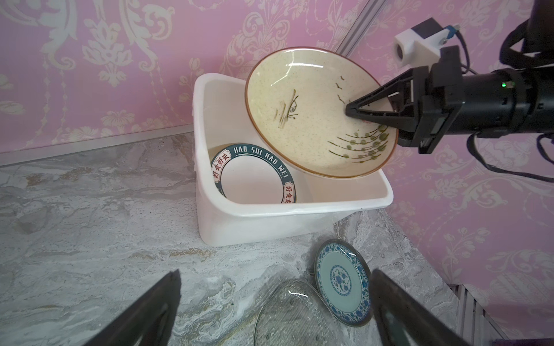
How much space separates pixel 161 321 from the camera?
3.24 inches

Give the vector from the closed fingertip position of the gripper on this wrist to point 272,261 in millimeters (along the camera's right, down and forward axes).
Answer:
(-5, 114, 275)

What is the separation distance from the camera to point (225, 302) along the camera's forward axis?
0.303 meters

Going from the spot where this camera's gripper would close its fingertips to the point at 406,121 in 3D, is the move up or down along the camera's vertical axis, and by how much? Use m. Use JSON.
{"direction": "up", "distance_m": 0.099}

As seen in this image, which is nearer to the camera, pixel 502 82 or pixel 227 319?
pixel 502 82

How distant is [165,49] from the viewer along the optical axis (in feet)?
1.064

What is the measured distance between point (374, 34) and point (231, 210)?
646 mm

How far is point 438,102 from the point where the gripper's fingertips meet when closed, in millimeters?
208

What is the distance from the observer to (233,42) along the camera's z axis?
38.9 centimetres

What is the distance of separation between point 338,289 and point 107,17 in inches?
22.08

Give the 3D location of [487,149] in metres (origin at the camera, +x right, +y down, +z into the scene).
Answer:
(0.516, -0.046, 0.471)

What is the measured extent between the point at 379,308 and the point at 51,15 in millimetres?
406

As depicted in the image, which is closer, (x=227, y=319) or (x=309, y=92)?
(x=309, y=92)

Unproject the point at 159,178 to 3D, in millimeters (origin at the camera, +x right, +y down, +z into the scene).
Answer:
(-216, 15, 364)

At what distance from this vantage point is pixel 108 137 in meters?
0.377

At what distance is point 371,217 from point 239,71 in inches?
20.28

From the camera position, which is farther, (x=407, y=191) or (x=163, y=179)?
(x=407, y=191)

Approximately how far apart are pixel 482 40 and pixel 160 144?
0.733 m

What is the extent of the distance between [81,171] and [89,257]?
0.449 ft

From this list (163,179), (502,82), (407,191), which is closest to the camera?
(502,82)

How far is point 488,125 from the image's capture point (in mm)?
188

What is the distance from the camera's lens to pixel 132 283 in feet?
0.880

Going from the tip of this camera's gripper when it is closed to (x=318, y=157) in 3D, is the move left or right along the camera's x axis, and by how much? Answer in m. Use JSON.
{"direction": "right", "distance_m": 0.050}

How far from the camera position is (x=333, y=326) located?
35.3 cm

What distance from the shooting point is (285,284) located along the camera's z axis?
355mm

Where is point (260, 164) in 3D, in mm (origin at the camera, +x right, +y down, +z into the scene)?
(-31, -12, 428)

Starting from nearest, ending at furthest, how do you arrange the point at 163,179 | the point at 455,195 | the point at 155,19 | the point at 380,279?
the point at 380,279 → the point at 155,19 → the point at 163,179 → the point at 455,195
